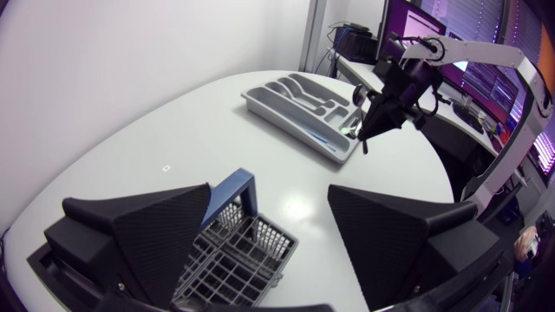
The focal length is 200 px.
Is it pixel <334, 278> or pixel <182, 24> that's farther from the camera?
pixel <182, 24>
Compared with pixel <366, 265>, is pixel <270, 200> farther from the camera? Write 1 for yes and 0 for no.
1
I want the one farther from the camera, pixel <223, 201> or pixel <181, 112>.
pixel <181, 112>
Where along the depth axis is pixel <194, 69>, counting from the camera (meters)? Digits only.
0.672
